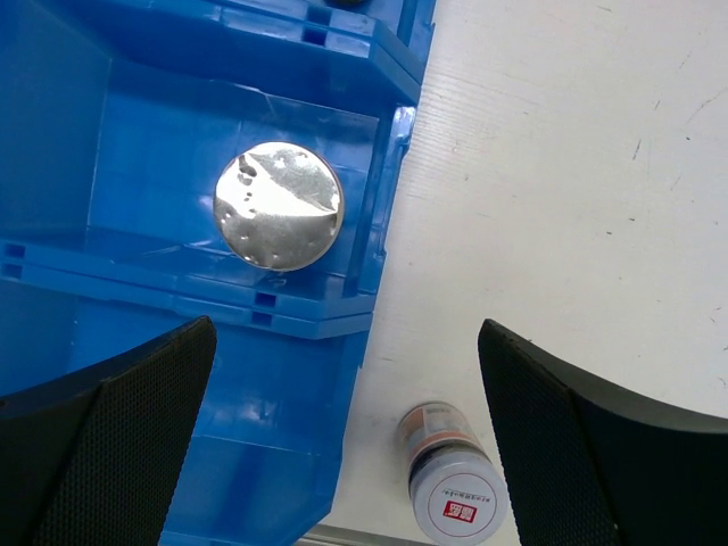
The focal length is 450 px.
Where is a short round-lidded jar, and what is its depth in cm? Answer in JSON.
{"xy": [279, 196], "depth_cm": 19.5}
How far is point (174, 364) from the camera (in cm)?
11.9
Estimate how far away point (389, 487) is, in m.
0.38
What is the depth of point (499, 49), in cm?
33.8
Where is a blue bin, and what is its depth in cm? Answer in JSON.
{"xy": [132, 97], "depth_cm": 32.8}
